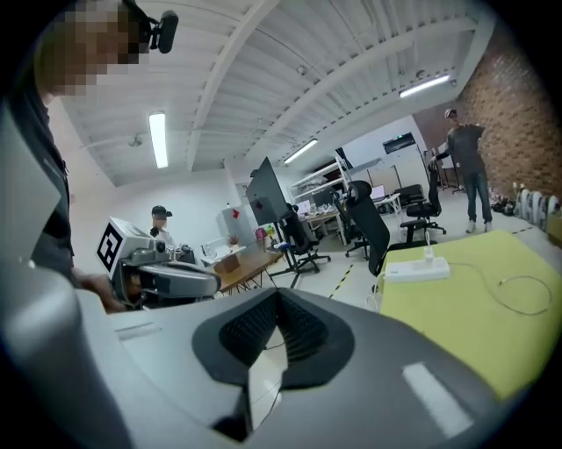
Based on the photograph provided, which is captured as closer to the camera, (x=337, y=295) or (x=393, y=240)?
(x=337, y=295)

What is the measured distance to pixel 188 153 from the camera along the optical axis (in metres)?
2.18

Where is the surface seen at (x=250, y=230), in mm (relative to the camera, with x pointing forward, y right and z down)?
(2785, -638, 168)

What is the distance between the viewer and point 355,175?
4.17 m

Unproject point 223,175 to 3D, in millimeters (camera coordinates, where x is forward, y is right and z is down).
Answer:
(3109, -1447, -1184)

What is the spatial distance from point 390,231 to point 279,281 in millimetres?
2408

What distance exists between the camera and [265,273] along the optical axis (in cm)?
253.4

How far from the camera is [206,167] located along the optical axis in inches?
113.85

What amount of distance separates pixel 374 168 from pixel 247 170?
13.055 ft

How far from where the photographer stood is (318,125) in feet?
9.37

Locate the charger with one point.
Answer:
(428, 255)

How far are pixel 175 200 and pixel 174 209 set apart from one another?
0.630 feet

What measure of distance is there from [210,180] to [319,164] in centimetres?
382.3

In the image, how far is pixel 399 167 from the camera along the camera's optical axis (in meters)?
3.00

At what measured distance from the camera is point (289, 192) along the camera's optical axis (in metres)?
4.34

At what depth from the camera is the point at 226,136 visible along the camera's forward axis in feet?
7.52

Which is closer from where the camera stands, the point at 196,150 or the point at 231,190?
the point at 196,150

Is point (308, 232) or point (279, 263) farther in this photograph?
point (279, 263)
